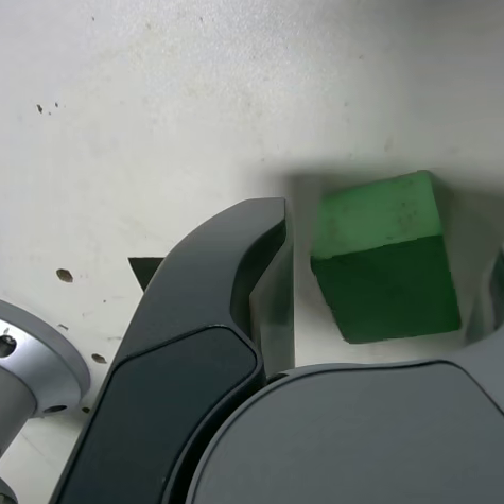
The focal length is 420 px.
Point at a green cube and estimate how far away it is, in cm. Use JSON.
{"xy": [379, 254], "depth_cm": 11.9}
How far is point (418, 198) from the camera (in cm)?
12.7
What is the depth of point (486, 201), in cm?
14.6
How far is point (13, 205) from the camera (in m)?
0.185
